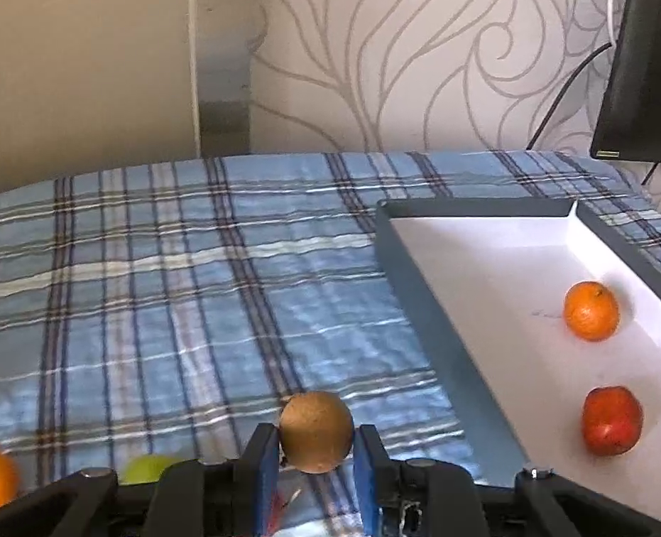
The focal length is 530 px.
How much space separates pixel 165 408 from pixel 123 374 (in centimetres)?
3.5

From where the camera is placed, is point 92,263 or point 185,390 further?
point 92,263

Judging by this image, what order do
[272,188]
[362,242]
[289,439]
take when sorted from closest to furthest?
[289,439] → [362,242] → [272,188]

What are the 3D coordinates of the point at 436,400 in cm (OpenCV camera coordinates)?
(5.5, 6.8, 26.5)

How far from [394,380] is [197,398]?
103mm

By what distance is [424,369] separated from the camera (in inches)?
11.16

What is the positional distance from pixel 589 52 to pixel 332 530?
2.308 feet

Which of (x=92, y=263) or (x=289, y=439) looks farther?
(x=92, y=263)

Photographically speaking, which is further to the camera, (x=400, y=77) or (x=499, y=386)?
(x=400, y=77)

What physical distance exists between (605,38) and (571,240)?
439 millimetres

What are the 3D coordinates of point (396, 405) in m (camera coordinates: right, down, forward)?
(0.034, 0.069, 0.261)

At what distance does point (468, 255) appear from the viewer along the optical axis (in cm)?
37.4

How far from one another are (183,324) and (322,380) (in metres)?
0.091

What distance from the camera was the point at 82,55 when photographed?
434 mm

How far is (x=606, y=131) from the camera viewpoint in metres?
0.618

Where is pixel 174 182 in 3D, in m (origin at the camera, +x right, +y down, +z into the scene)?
(-0.124, -0.071, 0.410)

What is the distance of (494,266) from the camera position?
1.204ft

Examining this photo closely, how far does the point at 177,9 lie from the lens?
0.439 m

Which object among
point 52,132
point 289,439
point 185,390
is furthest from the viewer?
point 52,132

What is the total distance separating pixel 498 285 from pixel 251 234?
7.07 inches

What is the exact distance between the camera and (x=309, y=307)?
0.321 metres

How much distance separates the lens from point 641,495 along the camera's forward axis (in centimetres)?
21.0

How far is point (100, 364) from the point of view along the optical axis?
0.271 m
